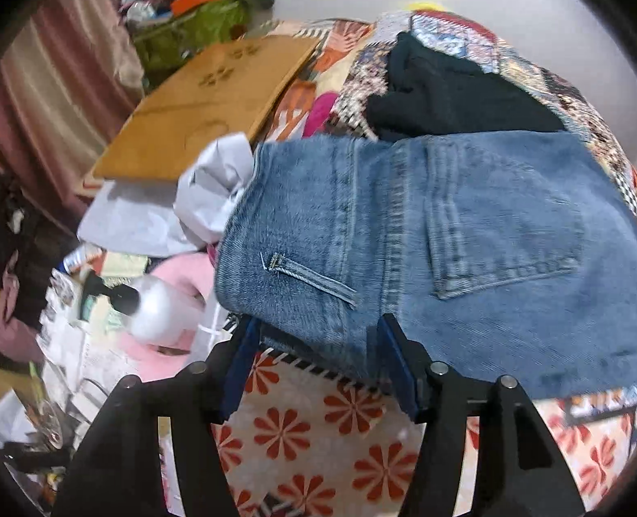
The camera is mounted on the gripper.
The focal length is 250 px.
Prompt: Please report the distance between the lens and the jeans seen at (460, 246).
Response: 135 millimetres

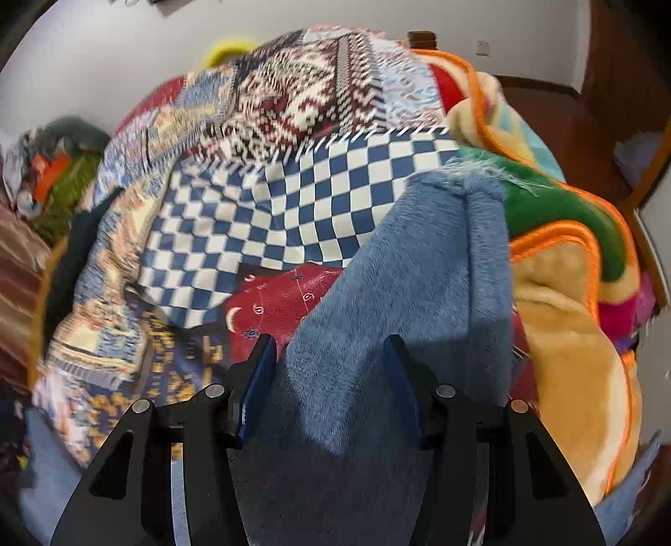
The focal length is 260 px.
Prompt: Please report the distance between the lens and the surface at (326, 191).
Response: 175 millimetres

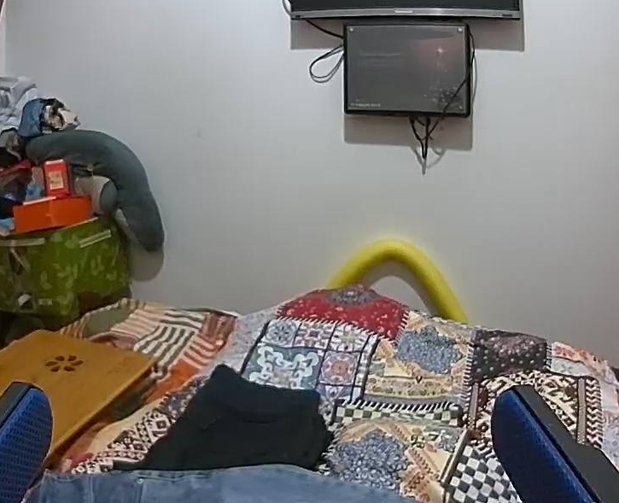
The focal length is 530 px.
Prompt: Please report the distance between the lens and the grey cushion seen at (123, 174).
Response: 1762 millimetres

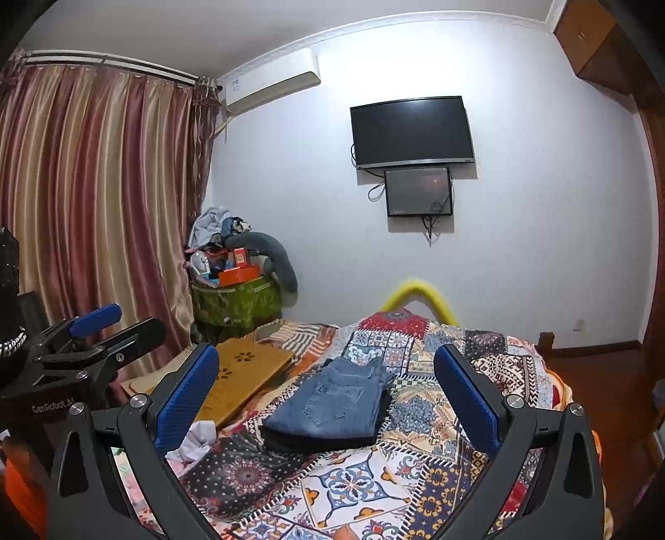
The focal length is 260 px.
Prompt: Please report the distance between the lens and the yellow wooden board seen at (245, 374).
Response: 795 millimetres

